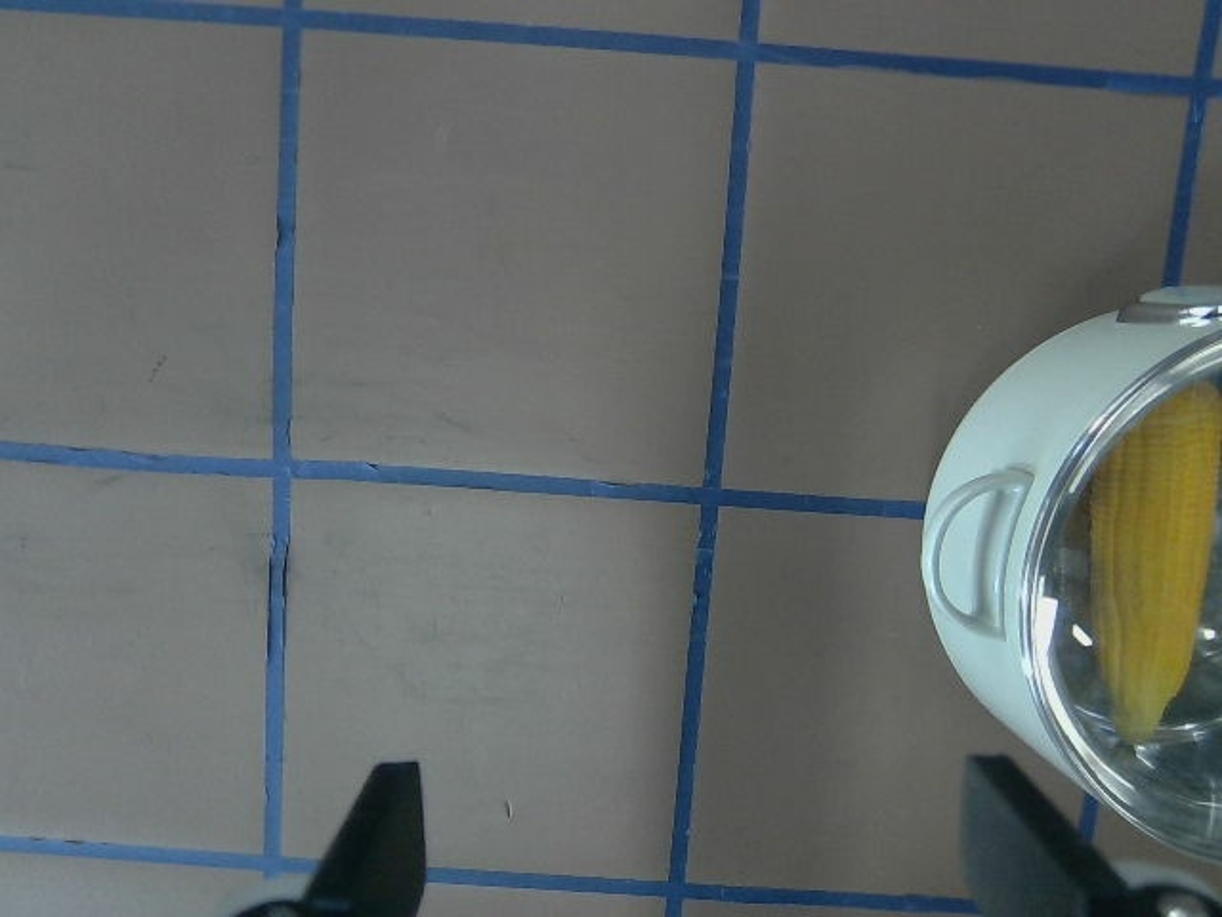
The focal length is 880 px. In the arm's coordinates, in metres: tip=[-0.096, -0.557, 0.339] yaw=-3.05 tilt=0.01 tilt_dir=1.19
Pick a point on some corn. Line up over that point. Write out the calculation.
Corn: at (1156, 482)
Where the gripper would land: (641, 495)
Offset right in the image ≈ 0.233 m
Offset up in the image ≈ 0.018 m
Image right, in the arm's axes = (cos(yaw), sin(yaw)) = (cos(-3.05), sin(-3.05)) = (-0.996, -0.091)
Image up, in the arm's axes = (-sin(yaw), cos(yaw)) = (0.091, -0.996)
Move = offset right · image right + offset up · image up = 0.233 · (-0.996, -0.091) + 0.018 · (0.091, -0.996) = (-0.230, -0.039) m
New position = tip + move = (-0.096, -0.557) + (-0.230, -0.039) = (-0.326, -0.596) m
Length of the move = √((-0.230)² + (-0.039)²) = 0.233 m
Lined up before the move (within 0.02 m)? 0.233 ≥ 0.02, so no
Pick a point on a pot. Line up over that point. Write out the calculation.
Pot: at (1024, 606)
Where the gripper would land: (641, 495)
Offset right in the image ≈ 0.155 m
Offset up in the image ≈ -0.027 m
Image right, in the arm's axes = (cos(yaw), sin(yaw)) = (cos(-3.05), sin(-3.05)) = (-0.996, -0.091)
Image up, in the arm's axes = (-sin(yaw), cos(yaw)) = (0.091, -0.996)
Move = offset right · image right + offset up · image up = 0.155 · (-0.996, -0.091) + (-0.027) · (0.091, -0.996) = (-0.157, 0.013) m
New position = tip + move = (-0.096, -0.557) + (-0.157, 0.013) = (-0.253, -0.544) m
Length of the move = √((-0.157)² + 0.013²) = 0.158 m
Lined up before the move (within 0.02 m)? 0.158 ≥ 0.02, so no
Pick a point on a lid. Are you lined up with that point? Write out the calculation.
Lid: at (1121, 568)
Where the gripper would land: (641, 495)
Offset right in the image ≈ 0.228 m
Offset up in the image ≈ -0.026 m
Image right, in the arm's axes = (cos(yaw), sin(yaw)) = (cos(-3.05), sin(-3.05)) = (-0.996, -0.091)
Image up, in the arm's axes = (-sin(yaw), cos(yaw)) = (0.091, -0.996)
Move = offset right · image right + offset up · image up = 0.228 · (-0.996, -0.091) + (-0.026) · (0.091, -0.996) = (-0.229, 0.005) m
New position = tip + move = (-0.096, -0.557) + (-0.229, 0.005) = (-0.325, -0.552) m
Length of the move = √((-0.229)² + 0.005²) = 0.229 m
Lined up (within 0.02 m)? 0.229 ≥ 0.02, so no
